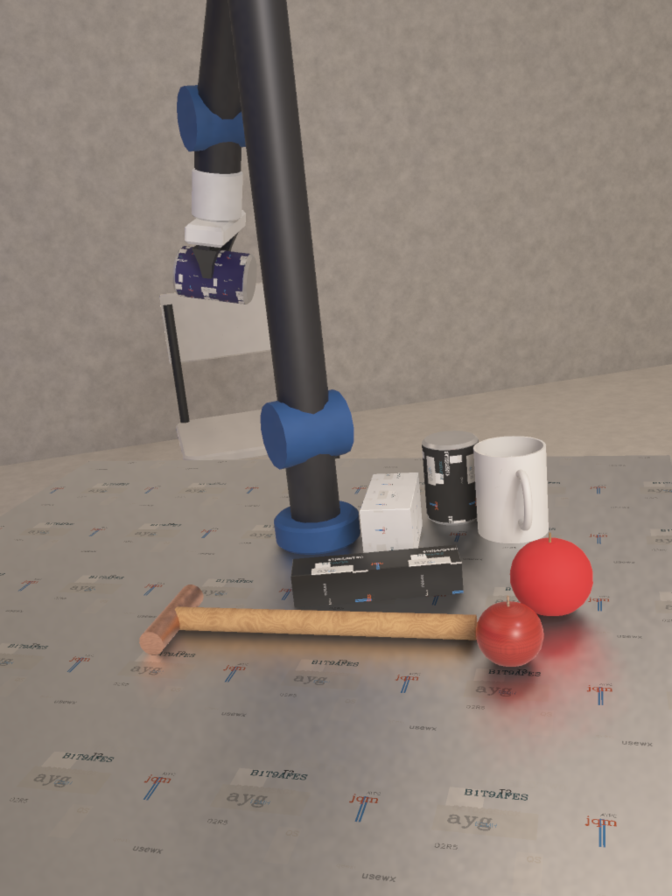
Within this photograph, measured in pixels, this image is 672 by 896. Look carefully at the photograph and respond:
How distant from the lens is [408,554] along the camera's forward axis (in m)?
1.026

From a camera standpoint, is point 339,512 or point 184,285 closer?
point 339,512

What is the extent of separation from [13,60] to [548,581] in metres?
3.720

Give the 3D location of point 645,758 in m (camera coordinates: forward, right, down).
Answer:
(0.707, 0.240, 0.240)

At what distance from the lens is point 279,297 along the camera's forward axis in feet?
3.541

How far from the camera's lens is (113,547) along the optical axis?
1238mm

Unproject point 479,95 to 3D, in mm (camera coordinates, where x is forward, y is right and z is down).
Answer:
(4260, 668, -1644)

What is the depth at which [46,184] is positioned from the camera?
3949 mm

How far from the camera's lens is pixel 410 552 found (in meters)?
1.030

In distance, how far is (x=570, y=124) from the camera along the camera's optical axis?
14.413 ft

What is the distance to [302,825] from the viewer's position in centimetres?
67.2

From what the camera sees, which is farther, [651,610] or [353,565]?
[353,565]

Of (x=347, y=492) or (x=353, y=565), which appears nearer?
(x=353, y=565)

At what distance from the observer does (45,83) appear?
12.614 feet

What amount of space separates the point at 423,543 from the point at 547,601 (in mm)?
265

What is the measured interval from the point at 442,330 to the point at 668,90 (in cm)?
159.8

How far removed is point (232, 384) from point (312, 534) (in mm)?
3282

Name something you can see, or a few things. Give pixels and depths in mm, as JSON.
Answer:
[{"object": "hammer", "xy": [298, 622], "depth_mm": 938}, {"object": "can", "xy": [450, 477], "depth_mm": 1172}]
